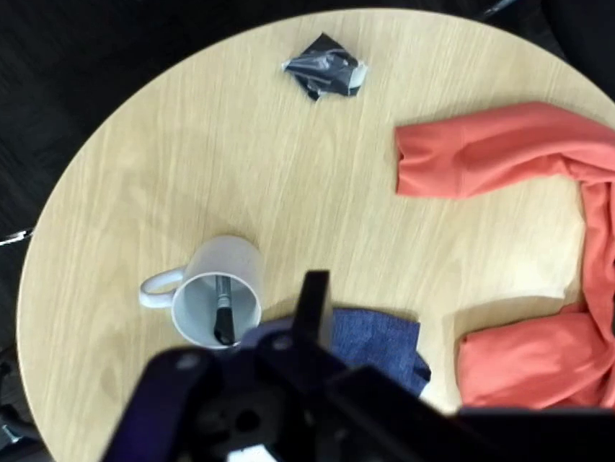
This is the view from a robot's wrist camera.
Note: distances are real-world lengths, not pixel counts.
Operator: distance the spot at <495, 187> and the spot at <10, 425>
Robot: 1038 mm
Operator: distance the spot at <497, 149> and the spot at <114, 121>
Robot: 444 mm
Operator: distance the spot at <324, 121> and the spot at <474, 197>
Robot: 214 mm
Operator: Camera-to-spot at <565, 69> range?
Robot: 619 mm
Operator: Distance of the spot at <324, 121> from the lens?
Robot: 626 mm
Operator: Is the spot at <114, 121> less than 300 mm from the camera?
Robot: no
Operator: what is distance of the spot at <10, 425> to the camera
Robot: 1118 mm
